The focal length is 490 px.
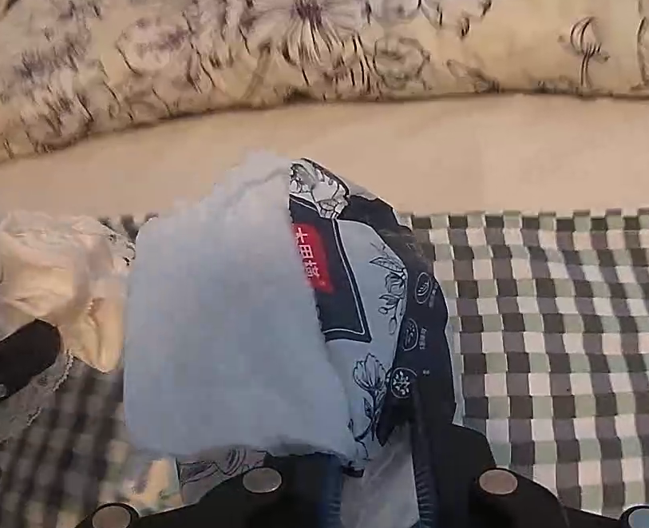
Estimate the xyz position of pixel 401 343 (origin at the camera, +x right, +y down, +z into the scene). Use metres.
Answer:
(0.018, 0.019, 0.116)

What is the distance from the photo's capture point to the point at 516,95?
319 mm

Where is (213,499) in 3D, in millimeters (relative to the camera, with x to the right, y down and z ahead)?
(-19, 39, 75)

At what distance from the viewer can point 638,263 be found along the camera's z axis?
215 millimetres

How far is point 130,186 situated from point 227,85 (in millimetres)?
101

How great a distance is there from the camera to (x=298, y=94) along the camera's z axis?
0.34 meters

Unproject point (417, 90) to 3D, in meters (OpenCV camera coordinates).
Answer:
(0.063, -0.121, 0.324)

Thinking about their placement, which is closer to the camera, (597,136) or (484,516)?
(484,516)

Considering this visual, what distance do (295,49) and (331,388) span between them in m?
0.28

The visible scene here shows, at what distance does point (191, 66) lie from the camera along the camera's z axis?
33.0 cm

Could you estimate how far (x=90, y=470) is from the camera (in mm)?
199

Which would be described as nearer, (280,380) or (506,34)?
(280,380)

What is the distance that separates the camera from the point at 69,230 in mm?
174

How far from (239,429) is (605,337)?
0.570ft

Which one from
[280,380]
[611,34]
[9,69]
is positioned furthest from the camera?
[9,69]

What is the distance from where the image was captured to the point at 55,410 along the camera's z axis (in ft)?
0.73

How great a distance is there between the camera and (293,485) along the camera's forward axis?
0.262ft

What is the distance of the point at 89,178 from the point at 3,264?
0.21m

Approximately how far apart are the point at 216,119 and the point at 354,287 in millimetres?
292

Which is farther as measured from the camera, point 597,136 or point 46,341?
point 597,136

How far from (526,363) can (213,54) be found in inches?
11.24

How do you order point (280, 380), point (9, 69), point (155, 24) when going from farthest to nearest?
point (9, 69) → point (155, 24) → point (280, 380)

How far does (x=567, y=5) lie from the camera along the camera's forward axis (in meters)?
0.27
